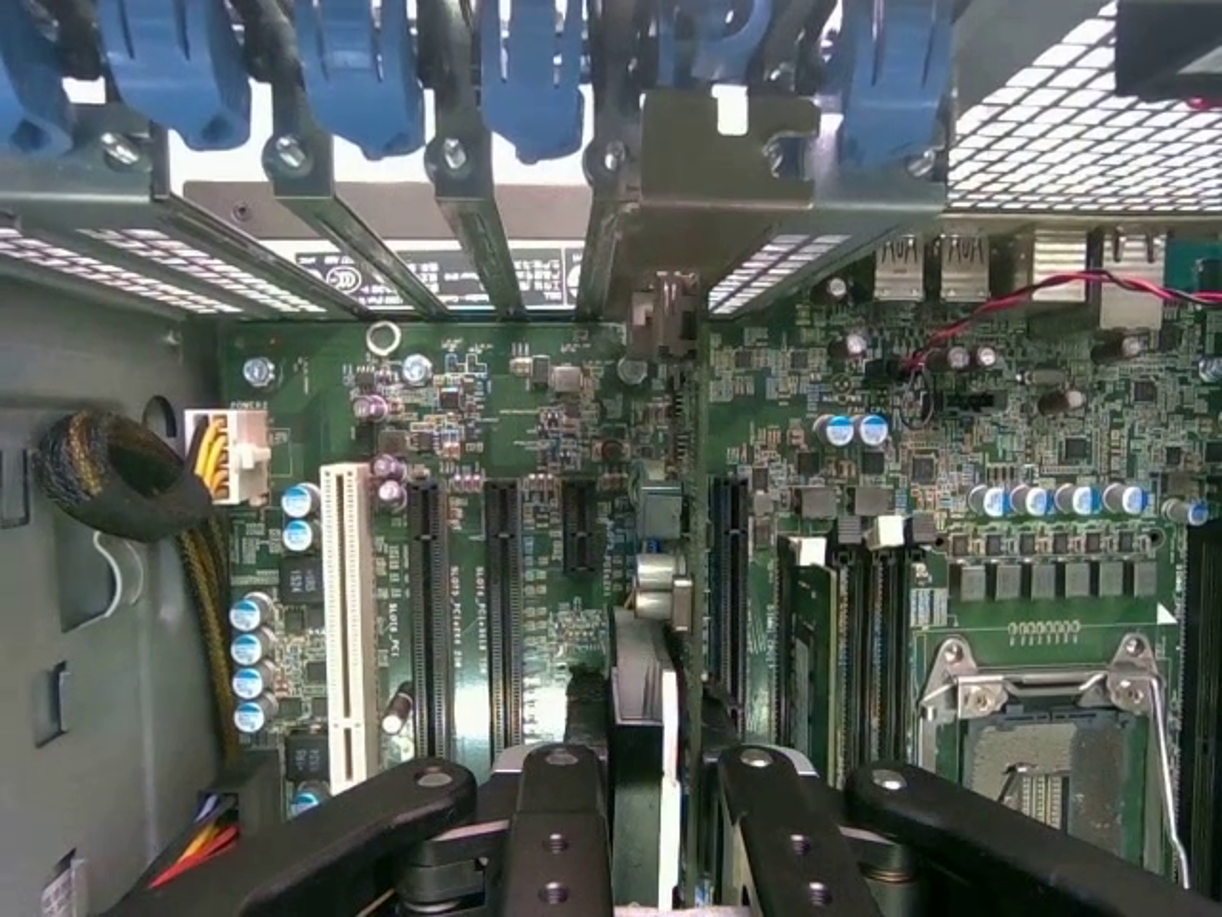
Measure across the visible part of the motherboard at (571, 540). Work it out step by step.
Physical span ≈ 27.4 cm
Endpoints: (232, 515), (1184, 586)
Apparent span = sqrt((1184 - 232)^2 + (586 - 515)^2) = 955 px
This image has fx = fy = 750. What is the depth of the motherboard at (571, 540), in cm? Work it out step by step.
Depth = focal length * physical span / apparent span = 750 * 27.4 / 955 = 21.5 cm
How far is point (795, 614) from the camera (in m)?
0.203
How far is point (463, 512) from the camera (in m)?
0.206
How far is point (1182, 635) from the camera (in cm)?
22.2
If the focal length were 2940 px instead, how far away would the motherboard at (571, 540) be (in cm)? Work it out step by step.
Depth = focal length * physical span / apparent span = 2940 * 27.4 / 955 = 84.4 cm
